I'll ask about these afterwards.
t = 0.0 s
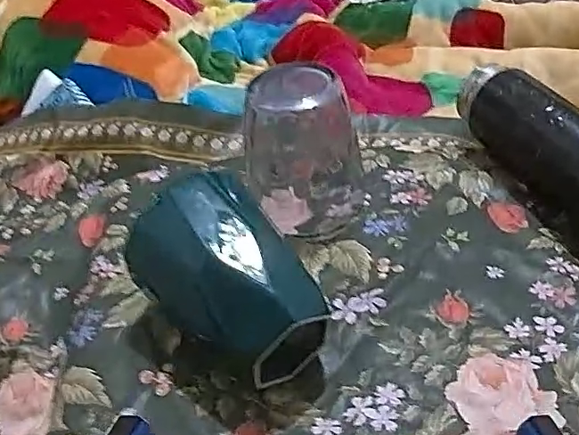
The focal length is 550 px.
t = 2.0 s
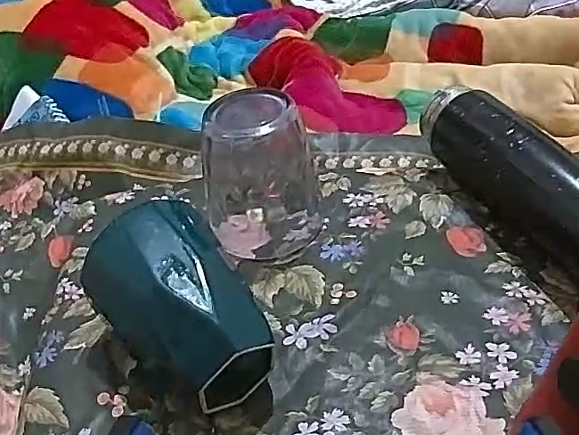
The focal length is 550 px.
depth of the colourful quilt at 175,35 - 73.4 cm
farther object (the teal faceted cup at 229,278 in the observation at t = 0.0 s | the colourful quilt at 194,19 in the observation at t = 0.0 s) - the colourful quilt
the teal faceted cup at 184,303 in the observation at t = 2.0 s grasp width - 6.0 cm
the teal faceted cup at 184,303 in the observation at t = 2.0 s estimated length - 11.2 cm
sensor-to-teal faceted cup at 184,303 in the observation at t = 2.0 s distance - 22.2 cm
